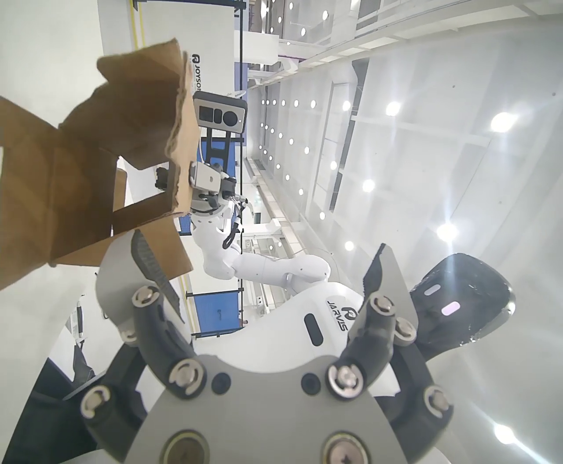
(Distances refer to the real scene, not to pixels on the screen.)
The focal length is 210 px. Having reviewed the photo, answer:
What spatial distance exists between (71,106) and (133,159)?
33.2cm

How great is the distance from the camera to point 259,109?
842.5 cm

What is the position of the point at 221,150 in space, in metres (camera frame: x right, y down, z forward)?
(-0.071, -0.127, 0.310)

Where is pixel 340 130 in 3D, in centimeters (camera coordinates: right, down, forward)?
(203.5, -300.8, 592.4)

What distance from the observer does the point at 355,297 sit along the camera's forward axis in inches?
18.35

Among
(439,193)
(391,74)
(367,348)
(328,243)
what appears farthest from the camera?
(328,243)

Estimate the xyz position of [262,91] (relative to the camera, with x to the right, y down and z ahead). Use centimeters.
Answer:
(-26.3, -572.8, 817.6)

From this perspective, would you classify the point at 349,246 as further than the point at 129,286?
Yes

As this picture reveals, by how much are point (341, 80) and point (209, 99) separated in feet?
23.18

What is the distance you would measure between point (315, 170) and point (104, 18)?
6.12 m

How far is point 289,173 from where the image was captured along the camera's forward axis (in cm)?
823.2

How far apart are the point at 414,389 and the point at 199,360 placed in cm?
6.7

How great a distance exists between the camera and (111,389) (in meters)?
0.06

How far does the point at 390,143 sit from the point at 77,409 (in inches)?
228.24

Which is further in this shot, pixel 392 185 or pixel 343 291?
pixel 392 185

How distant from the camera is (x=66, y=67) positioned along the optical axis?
1.101 feet

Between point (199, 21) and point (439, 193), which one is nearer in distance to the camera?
point (199, 21)

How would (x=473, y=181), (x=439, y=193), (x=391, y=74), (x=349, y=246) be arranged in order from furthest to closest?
(x=349, y=246) > (x=391, y=74) > (x=439, y=193) > (x=473, y=181)

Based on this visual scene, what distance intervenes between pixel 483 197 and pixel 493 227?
0.53 m

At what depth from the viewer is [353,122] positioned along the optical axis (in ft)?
17.86

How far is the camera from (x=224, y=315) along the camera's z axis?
4085mm

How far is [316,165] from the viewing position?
22.377ft

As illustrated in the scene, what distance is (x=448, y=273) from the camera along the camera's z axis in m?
0.44
